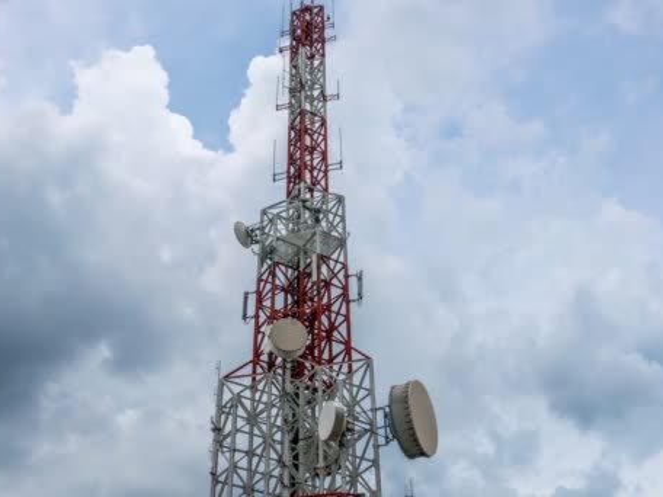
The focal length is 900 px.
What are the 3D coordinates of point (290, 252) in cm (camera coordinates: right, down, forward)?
(-218, 19, 4734)

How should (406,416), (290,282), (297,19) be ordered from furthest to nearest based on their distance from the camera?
(297,19) → (290,282) → (406,416)

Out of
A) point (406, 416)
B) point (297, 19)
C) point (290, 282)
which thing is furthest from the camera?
point (297, 19)

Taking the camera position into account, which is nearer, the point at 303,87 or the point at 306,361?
the point at 306,361

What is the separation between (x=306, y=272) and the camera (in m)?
46.7

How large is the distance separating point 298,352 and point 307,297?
4515 mm

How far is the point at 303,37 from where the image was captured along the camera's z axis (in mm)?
54631

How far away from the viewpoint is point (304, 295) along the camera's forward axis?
46043mm

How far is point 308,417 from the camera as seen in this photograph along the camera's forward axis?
4224 centimetres

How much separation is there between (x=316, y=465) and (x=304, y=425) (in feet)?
7.55

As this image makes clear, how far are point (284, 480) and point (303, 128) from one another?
66.5ft

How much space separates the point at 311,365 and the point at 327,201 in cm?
996

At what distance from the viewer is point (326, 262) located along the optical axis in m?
46.7

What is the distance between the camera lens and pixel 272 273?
4704cm

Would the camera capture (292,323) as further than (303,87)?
No

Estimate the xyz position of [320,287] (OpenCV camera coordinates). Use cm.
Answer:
(-55, 196, 4566)

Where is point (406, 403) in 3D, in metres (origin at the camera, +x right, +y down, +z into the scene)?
(3.29, 6.81, 39.65)

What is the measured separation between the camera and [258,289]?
46.7 meters

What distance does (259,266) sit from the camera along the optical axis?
47426mm

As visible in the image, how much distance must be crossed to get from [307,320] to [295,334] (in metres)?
2.84

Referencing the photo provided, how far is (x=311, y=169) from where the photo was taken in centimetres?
5039

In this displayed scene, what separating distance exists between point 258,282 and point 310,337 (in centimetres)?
463

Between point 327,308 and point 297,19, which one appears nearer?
point 327,308
